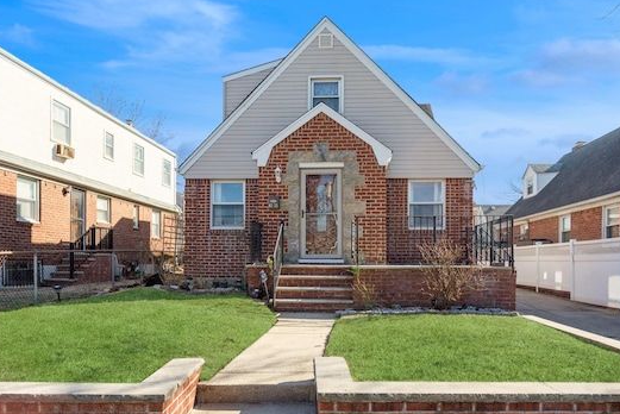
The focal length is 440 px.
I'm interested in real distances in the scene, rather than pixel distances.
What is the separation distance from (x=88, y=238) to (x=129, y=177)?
4828 mm

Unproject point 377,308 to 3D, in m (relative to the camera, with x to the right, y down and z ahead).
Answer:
(1.38, 2.07, 8.90)

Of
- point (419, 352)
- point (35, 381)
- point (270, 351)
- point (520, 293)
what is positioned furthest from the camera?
point (520, 293)

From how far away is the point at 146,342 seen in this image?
17.8 ft

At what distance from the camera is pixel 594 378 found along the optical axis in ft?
12.9

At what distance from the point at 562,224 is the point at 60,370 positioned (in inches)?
793

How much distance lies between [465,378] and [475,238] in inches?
315

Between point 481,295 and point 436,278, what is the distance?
1.21 m

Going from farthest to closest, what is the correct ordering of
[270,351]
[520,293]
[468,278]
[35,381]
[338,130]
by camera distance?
[520,293]
[338,130]
[468,278]
[270,351]
[35,381]

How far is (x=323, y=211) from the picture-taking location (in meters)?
11.8

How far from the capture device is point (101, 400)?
11.0 ft

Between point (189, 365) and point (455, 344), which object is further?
point (455, 344)

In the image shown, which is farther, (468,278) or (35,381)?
(468,278)

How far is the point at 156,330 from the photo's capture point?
6.00 m

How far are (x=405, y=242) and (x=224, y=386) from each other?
8.53m

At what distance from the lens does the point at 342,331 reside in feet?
21.5

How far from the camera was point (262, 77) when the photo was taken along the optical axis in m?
15.1

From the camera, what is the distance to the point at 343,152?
1147 centimetres

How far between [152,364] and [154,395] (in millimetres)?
1397

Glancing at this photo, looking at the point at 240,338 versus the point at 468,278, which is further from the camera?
the point at 468,278

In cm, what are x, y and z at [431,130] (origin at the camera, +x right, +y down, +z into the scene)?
(338, -213, 1228)

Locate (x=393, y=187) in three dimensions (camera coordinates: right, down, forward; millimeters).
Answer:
(2321, -542, 12250)

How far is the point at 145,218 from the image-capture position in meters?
21.9
